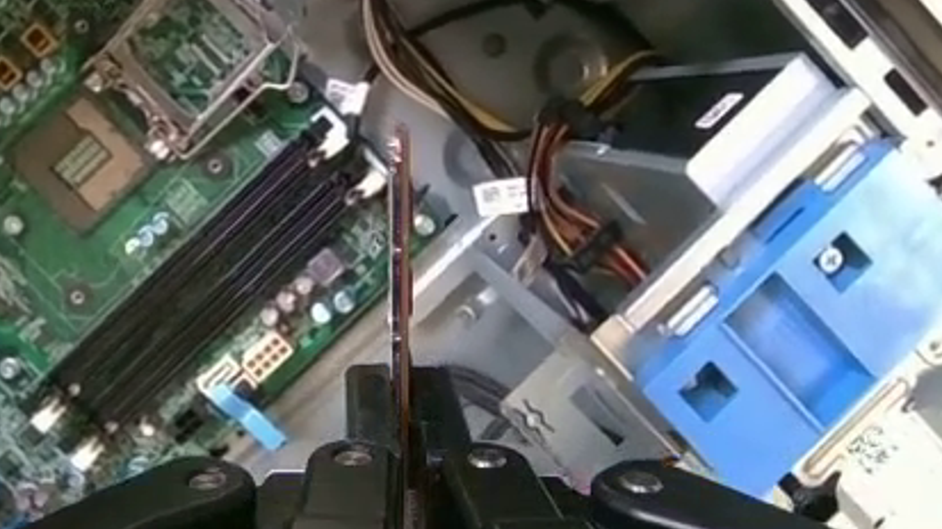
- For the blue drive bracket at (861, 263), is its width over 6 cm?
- no
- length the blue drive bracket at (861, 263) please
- about 8.1 cm
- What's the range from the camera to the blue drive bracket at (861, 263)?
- about 21.0 cm
